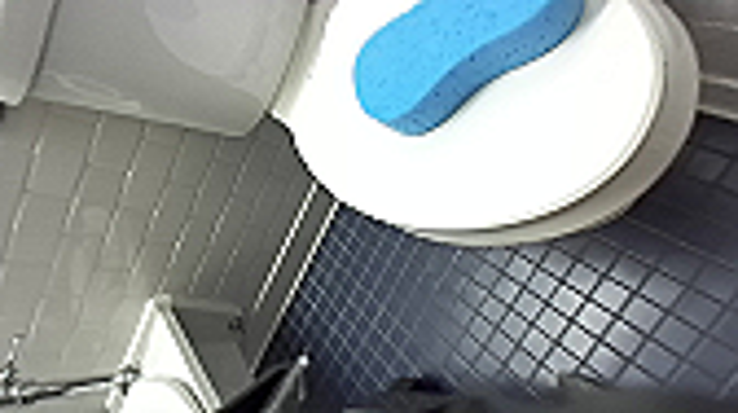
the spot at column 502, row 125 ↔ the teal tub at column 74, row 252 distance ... Can't see any teal tub
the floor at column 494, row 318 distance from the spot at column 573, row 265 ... 190 millimetres
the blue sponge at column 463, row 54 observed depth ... 356 millimetres
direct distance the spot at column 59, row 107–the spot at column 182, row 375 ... 572 millimetres
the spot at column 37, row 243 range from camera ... 734 millimetres
